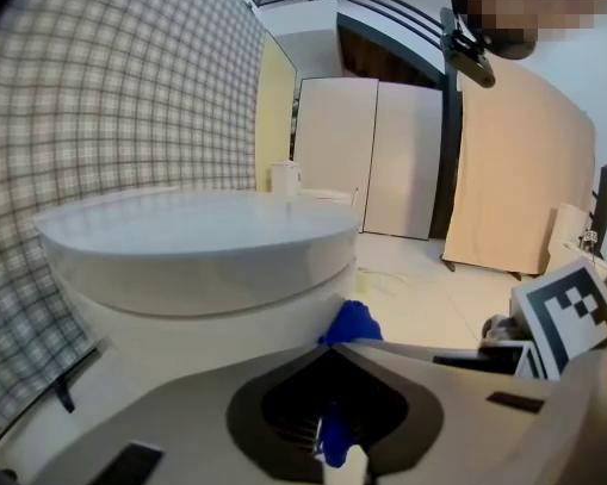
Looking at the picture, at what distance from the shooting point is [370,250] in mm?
1429

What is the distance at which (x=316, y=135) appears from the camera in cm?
180.7

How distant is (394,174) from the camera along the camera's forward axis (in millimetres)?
1695

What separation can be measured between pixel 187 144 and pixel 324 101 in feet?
5.299

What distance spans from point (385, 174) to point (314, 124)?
0.931 meters

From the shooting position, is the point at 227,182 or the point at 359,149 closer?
the point at 227,182

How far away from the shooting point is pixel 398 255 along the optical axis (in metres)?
1.338

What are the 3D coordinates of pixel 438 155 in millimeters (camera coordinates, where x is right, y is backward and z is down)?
(1379, -1514, -951)

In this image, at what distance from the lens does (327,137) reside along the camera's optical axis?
5.850 ft

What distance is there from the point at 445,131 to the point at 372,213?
123.0 cm

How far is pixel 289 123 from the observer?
171.2 cm

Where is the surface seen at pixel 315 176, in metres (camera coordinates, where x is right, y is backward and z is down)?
(0.123, -1.919, -0.718)

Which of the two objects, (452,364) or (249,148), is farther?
(249,148)

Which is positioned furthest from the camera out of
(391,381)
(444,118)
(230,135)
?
(444,118)

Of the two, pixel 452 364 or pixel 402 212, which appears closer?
pixel 452 364

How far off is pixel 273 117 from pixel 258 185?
2.074 feet

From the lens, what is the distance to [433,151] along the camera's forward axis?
152.1 centimetres

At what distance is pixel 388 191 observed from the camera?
1753 mm

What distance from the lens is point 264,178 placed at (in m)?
1.448

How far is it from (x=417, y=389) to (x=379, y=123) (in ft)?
7.085

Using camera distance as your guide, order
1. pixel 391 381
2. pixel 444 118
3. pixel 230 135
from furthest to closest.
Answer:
pixel 444 118
pixel 230 135
pixel 391 381

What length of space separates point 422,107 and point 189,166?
2163mm

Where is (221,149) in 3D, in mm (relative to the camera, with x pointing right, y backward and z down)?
(-472, -947, -535)
